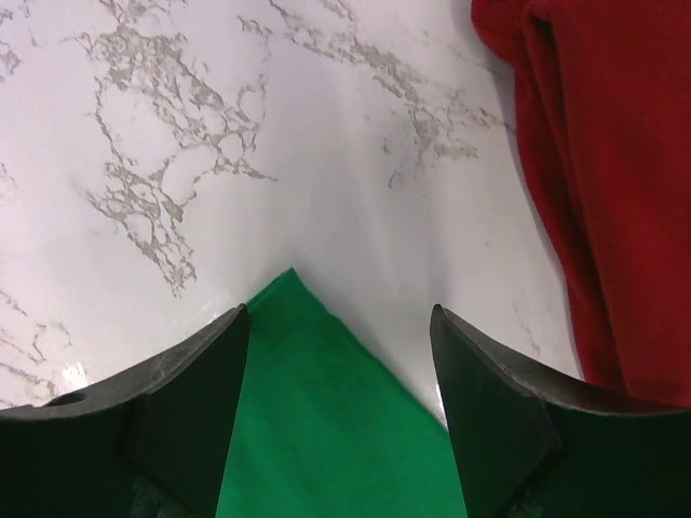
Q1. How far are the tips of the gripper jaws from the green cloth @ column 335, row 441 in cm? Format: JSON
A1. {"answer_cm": 5.0}

